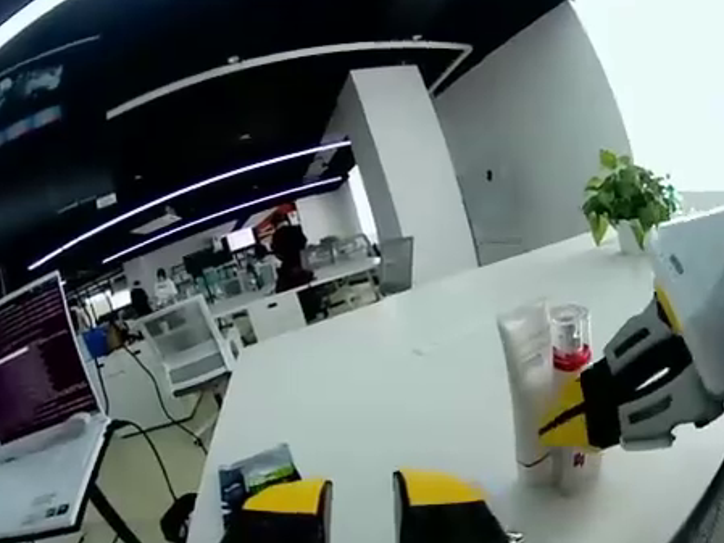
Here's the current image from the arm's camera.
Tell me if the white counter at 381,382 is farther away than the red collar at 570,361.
yep
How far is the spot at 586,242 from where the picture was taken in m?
1.33
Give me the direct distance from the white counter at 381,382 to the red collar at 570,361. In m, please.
0.41
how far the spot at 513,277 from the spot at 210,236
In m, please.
5.02
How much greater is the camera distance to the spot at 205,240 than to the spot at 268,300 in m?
2.62
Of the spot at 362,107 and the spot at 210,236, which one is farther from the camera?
spot at 210,236
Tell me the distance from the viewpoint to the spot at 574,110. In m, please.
2.22
